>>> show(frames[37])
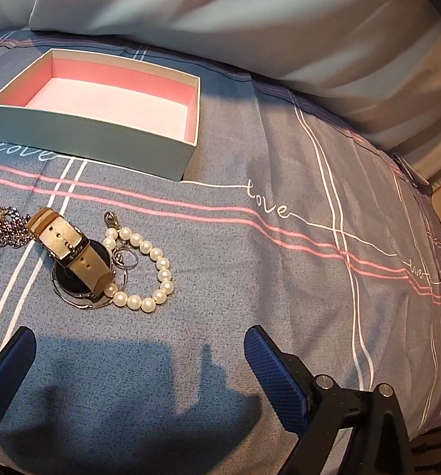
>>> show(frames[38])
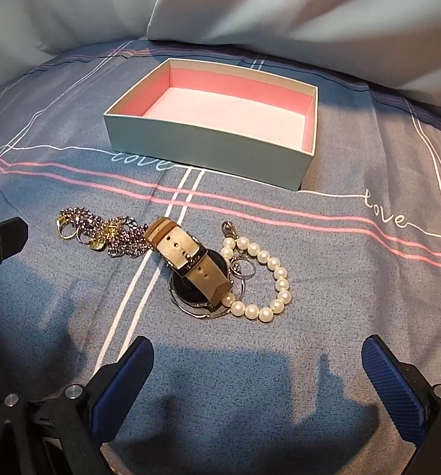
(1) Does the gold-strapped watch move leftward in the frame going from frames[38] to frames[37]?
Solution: yes
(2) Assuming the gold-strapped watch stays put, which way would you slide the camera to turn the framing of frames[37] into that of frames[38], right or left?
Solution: left
